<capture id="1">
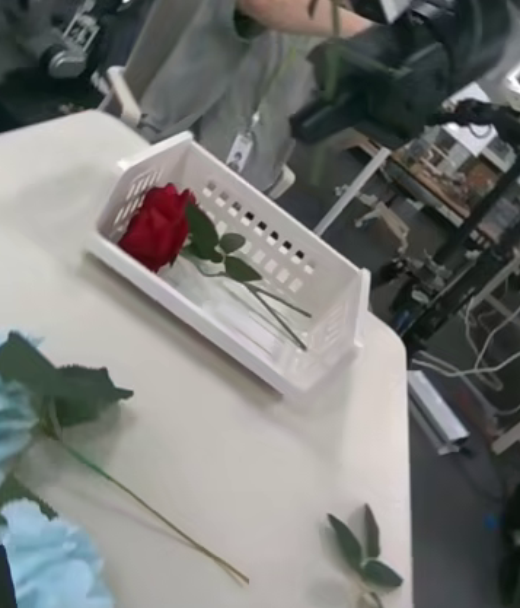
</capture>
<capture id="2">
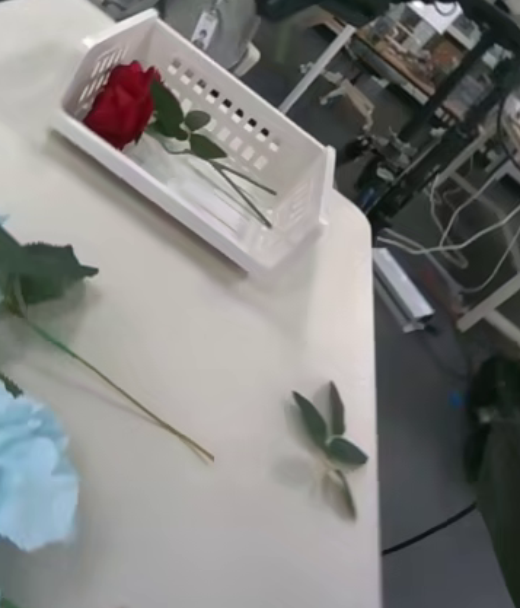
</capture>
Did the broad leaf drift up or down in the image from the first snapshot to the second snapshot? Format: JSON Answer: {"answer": "up"}
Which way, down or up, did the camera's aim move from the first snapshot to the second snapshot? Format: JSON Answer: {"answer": "down"}
